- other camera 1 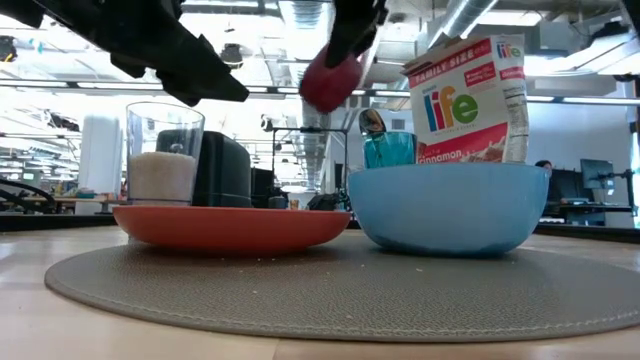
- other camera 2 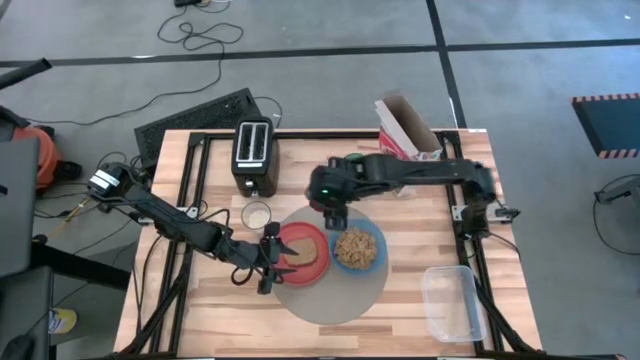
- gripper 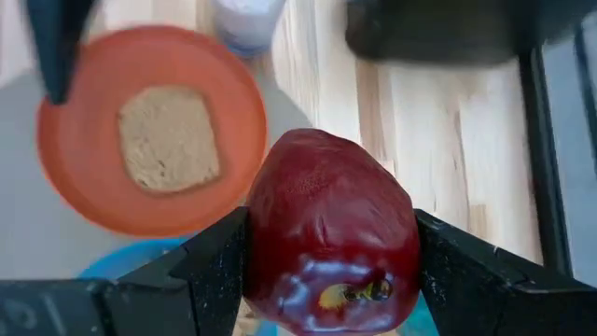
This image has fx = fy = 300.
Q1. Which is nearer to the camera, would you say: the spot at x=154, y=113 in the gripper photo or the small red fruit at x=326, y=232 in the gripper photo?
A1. the small red fruit at x=326, y=232 in the gripper photo

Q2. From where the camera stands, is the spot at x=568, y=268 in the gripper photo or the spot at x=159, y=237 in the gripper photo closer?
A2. the spot at x=159, y=237 in the gripper photo

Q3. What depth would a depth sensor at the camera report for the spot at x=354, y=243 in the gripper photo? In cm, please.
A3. about 7.7cm

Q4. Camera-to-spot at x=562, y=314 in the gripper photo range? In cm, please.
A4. about 4.9cm

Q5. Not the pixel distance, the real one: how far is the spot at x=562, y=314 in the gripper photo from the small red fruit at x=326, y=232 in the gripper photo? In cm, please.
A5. about 4.7cm

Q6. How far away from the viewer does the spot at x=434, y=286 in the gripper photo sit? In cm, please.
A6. about 8.5cm

